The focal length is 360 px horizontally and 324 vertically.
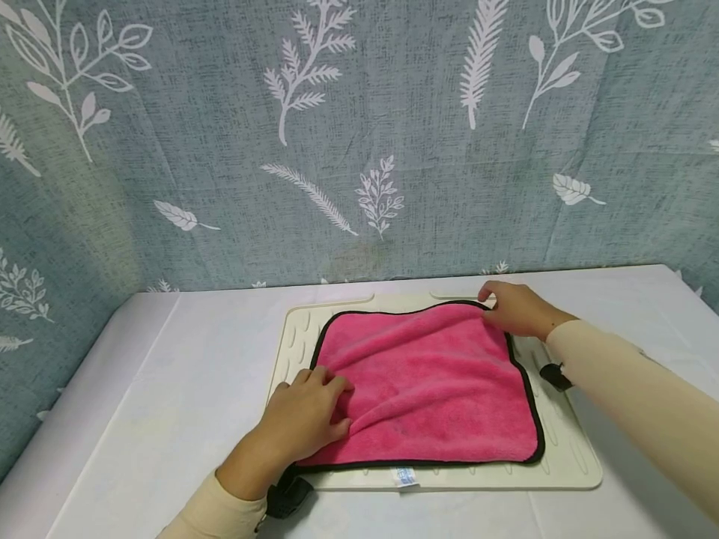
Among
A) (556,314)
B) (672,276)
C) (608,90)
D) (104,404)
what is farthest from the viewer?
(672,276)

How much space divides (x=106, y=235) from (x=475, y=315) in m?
0.620

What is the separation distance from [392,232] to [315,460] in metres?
0.384

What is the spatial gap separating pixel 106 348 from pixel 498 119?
726 mm

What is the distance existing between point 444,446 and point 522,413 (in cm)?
11.1

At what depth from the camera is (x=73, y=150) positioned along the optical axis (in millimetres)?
513

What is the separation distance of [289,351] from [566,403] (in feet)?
1.278

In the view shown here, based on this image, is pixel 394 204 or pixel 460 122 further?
pixel 394 204

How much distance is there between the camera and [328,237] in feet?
2.034

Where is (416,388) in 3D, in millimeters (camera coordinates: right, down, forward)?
(75, 175, 480)

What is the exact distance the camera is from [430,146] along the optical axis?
20.53 inches

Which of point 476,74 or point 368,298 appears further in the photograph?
point 368,298

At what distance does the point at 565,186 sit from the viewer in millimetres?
561

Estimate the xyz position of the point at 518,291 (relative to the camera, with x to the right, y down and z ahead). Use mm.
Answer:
(208, 31, 476)

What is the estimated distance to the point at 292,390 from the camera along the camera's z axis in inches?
17.00

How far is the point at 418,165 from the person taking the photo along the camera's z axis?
21.25 inches

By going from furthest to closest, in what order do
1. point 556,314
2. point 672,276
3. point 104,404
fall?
point 672,276 → point 104,404 → point 556,314

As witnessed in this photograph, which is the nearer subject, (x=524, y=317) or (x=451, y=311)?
(x=524, y=317)

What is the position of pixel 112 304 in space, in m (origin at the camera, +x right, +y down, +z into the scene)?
(-0.451, 0.072, 0.663)

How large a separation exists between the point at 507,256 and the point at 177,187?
0.557 m

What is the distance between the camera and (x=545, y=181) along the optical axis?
558mm

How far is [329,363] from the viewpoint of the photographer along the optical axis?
527 millimetres

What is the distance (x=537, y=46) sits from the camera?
1.451 feet
